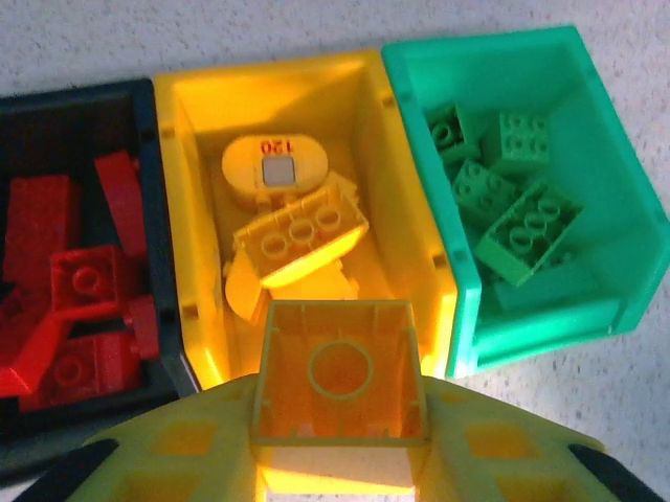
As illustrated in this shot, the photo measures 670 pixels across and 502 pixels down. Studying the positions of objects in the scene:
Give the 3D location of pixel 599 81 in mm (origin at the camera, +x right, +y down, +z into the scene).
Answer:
(150, -96, 229)

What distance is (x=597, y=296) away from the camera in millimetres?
231

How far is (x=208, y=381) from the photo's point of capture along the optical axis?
175 mm

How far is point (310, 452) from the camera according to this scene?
0.072 meters

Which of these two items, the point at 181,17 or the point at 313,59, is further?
the point at 181,17

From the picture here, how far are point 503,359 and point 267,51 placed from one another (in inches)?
10.55

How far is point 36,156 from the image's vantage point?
0.717ft

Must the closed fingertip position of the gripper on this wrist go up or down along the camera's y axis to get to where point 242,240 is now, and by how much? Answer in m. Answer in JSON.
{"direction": "up", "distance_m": 0.040}

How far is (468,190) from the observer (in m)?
0.260

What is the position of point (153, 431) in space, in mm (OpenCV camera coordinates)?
(-30, 30, 66)

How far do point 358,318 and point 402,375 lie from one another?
0.016 meters

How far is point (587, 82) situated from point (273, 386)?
0.245 metres

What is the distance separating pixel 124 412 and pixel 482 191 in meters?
0.242

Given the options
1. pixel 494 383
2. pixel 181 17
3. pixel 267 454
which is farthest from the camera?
pixel 181 17

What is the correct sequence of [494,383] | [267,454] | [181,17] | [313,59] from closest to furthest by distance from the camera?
[267,454] → [313,59] → [494,383] → [181,17]

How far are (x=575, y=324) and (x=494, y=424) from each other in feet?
0.628

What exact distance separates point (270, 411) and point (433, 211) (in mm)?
140

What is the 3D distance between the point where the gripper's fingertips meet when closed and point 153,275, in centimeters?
11.7

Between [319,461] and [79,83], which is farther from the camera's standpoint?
[79,83]

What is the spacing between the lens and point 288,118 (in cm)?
24.0

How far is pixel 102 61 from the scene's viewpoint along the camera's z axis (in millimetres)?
293

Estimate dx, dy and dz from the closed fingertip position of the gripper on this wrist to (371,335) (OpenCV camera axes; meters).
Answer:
(0.007, -0.014, 0.006)

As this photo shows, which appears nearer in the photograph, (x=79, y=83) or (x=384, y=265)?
(x=384, y=265)

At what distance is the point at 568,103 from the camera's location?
0.781 feet

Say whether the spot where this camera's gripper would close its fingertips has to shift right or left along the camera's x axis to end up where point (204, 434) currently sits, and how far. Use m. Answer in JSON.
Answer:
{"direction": "left", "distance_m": 0.024}

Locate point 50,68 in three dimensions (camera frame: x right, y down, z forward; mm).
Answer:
(-203, -130, 287)

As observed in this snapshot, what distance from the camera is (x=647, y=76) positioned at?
0.333 meters
